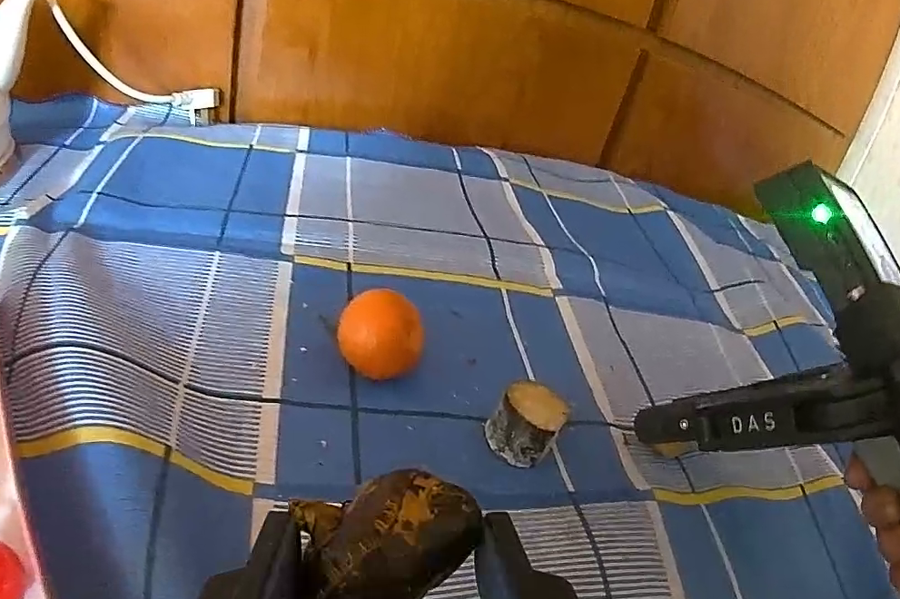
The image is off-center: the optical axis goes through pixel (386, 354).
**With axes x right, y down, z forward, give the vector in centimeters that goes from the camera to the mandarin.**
[-0.2, -2.1, 24.7]

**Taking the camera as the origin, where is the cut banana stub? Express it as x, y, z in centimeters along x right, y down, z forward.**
[6.1, 1.9, 23.3]

